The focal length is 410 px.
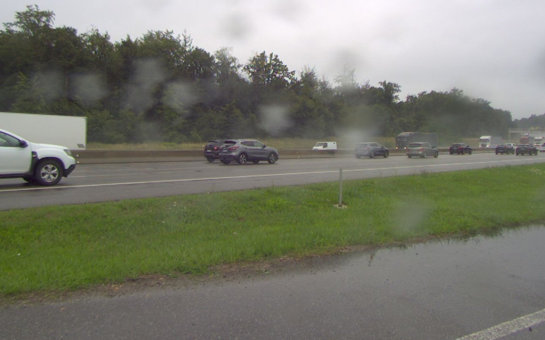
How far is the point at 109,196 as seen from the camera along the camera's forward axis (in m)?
7.80

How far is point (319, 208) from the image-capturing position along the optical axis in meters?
9.47

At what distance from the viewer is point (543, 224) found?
922cm

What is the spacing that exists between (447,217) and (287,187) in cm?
375

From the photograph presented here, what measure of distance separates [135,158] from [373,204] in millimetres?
21817

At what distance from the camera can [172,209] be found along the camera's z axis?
292 inches

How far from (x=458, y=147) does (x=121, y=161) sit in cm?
5116

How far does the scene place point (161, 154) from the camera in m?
29.6

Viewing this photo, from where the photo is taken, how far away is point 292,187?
10521mm

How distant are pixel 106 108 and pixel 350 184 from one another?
73.0 m

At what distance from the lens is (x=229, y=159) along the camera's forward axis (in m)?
25.2

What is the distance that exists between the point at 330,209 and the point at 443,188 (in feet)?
17.6

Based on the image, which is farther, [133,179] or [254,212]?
[133,179]

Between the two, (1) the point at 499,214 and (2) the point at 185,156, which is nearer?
(1) the point at 499,214

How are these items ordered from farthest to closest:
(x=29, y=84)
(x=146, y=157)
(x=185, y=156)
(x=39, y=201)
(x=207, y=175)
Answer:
(x=29, y=84) > (x=185, y=156) > (x=146, y=157) > (x=207, y=175) > (x=39, y=201)

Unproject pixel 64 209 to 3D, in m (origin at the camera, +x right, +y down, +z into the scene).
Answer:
(-3.48, 0.64, 6.65)

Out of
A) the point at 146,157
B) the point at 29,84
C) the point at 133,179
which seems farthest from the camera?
the point at 29,84

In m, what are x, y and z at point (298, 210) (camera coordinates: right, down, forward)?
(0.53, 0.82, 8.85)

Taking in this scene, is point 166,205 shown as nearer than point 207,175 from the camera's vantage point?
Yes

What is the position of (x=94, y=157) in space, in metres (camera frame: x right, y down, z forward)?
(-11.66, -0.75, 25.87)

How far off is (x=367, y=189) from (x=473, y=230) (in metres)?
3.99

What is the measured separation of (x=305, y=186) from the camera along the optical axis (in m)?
10.7

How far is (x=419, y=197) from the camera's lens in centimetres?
1133
